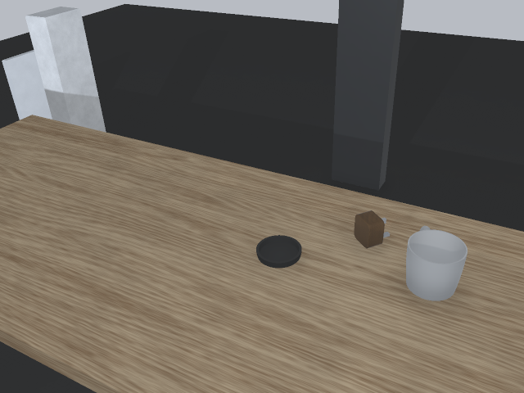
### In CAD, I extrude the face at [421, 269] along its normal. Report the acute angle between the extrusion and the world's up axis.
88°

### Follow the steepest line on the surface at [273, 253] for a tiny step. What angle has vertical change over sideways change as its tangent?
0°

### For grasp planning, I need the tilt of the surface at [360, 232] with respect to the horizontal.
90°

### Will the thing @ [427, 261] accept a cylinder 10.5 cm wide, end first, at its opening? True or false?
false

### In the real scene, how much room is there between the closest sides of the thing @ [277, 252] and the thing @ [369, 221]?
8.7 cm

